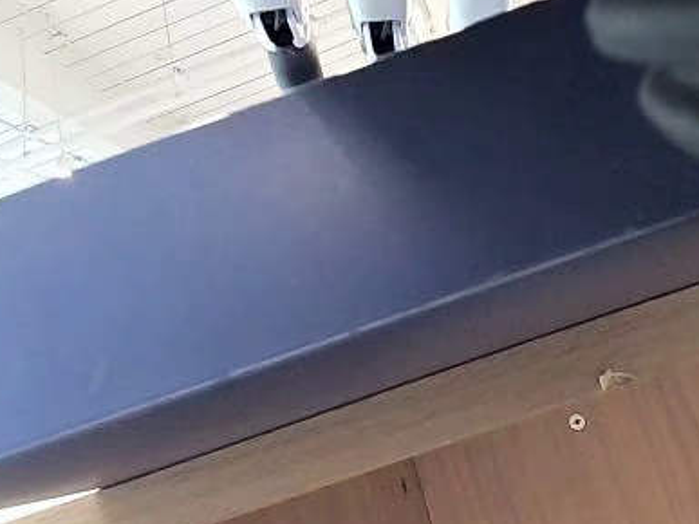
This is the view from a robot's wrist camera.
Comparing the spot at (x=564, y=264) and the spot at (x=528, y=362), the more distant object is the spot at (x=528, y=362).
When the spot at (x=522, y=387) and the spot at (x=24, y=208) are compared by camera distance, the farther is the spot at (x=522, y=387).
The distance of the spot at (x=680, y=250) from the spot at (x=528, y=362) is about 5.8 cm.
